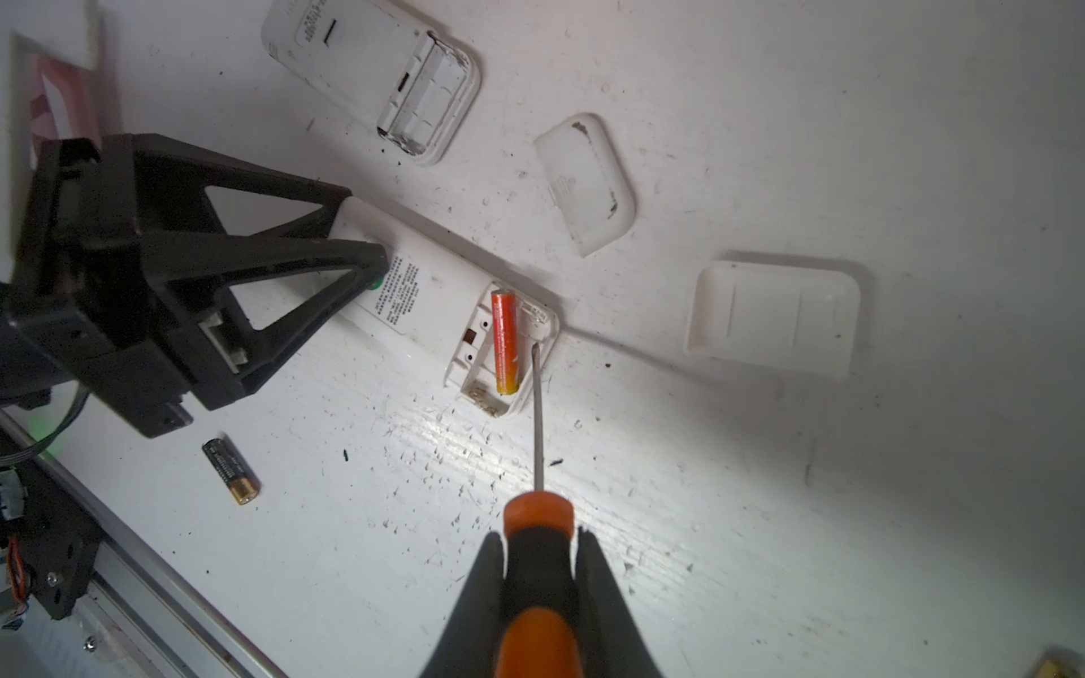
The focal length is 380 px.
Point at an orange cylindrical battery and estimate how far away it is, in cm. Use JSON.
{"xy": [503, 300], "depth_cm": 15.9}
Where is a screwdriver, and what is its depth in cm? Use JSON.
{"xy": [540, 651], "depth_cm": 5.9}
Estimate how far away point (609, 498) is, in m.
0.17
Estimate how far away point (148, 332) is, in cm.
12.3
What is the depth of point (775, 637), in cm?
14.7
